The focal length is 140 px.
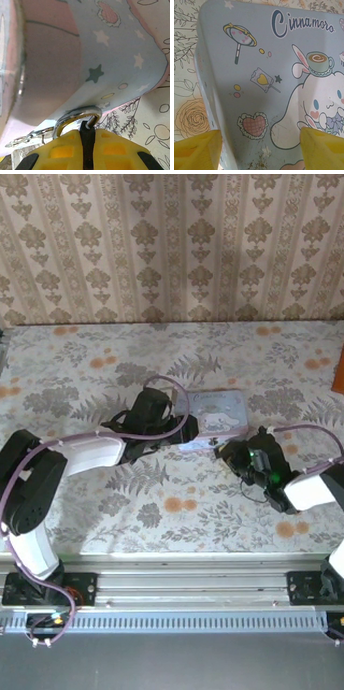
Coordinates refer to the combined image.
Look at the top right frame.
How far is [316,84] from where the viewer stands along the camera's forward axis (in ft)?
0.424

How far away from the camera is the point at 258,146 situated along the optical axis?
0.093 meters

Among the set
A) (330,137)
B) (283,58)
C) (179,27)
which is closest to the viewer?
(330,137)

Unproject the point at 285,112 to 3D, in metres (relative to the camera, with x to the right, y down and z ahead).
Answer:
(0.021, 0.021, 0.107)

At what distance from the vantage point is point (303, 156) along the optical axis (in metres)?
0.090

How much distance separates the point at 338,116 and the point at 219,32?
5.09 inches

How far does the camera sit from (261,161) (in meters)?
0.091

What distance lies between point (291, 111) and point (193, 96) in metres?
0.094

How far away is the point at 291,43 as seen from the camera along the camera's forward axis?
0.124m

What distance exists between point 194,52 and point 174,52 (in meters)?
0.017

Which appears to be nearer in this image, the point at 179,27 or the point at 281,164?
the point at 281,164

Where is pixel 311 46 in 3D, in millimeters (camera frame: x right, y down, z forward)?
(52, -38, 135)

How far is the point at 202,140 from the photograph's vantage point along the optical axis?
0.075 metres

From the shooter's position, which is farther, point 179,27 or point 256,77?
point 179,27

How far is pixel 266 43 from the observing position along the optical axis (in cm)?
11.2

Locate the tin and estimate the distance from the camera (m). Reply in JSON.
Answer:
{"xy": [285, 88], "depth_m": 0.112}

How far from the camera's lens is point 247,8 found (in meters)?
0.110

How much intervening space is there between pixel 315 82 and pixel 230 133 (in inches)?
3.50
